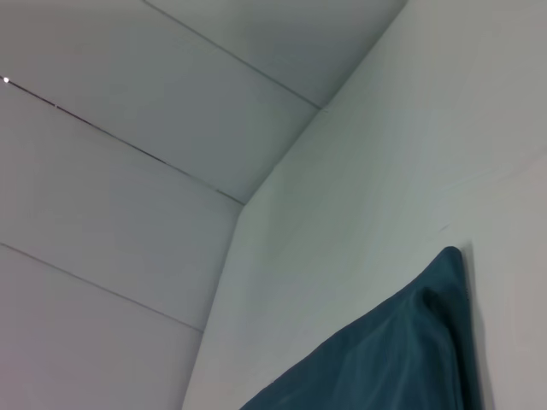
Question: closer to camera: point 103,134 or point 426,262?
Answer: Point 426,262 is closer.

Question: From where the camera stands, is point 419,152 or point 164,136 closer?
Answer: The closer one is point 419,152.

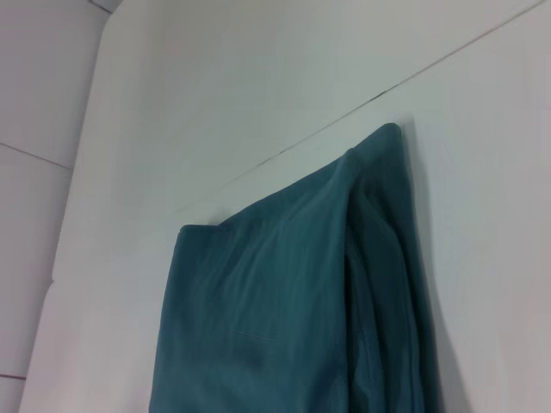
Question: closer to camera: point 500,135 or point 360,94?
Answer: Point 500,135 is closer.

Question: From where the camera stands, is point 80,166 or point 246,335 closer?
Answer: The closer one is point 246,335.

